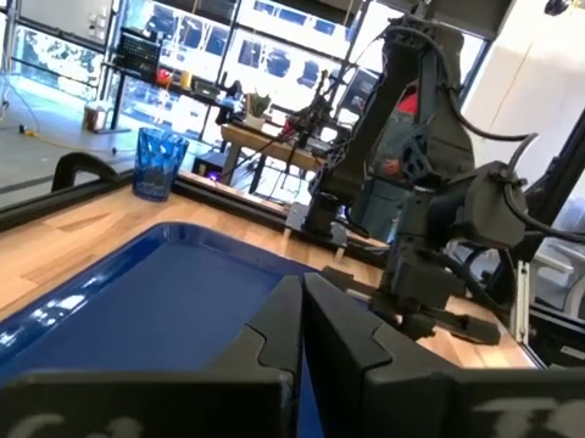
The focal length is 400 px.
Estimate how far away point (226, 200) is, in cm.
80.4
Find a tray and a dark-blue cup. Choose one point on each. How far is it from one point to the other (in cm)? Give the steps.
Tray: pixel (155, 308), depth ≈ 41.4 cm
Dark-blue cup: pixel (163, 146), depth ≈ 67.9 cm
Offset in the image plane ≈ 22.9 cm
Depth offset = 67.9 - 41.4 = 26.5 cm
Distance = √(offset in the image plane² + depth offset²) = √(22.9² + 26.5²) = 35.0 cm
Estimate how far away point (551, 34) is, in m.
3.372
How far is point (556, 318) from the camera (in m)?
0.769
